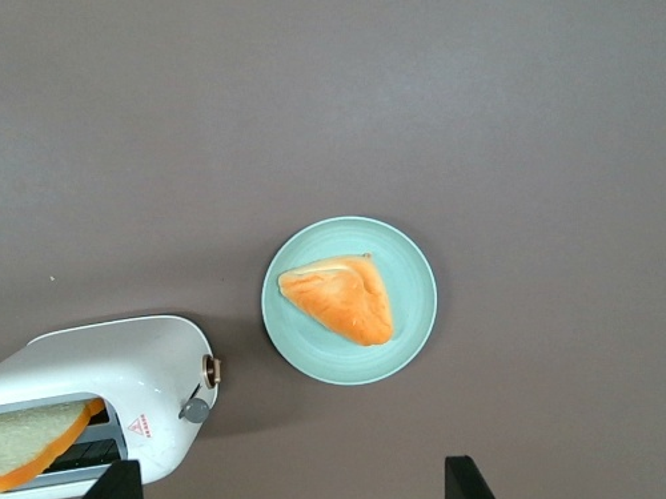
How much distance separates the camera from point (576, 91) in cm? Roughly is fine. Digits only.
57

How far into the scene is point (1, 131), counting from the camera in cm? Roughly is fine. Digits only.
58

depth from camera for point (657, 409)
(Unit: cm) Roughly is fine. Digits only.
63

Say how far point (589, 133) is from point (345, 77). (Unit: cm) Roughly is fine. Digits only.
28

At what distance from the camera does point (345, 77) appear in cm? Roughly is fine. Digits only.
57

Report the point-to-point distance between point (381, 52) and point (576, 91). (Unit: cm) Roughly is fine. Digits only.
22

